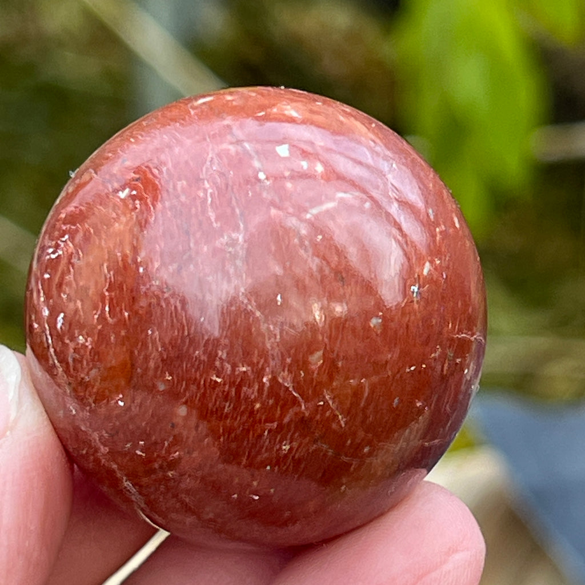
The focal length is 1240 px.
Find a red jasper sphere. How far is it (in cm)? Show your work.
Location: (254, 316)
Edge pixels: (57, 203), (455, 432)
Size in pixels = sqrt((455 - 57)**2 + (432 - 203)**2) = 459 px
Real size ~ 4.2 cm
Depth = focal length * real size / size in pixels = 1240 * 4.2 / 459 = 11.3 cm
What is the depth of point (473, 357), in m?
0.121
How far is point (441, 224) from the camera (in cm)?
11.7
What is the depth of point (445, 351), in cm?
11.6
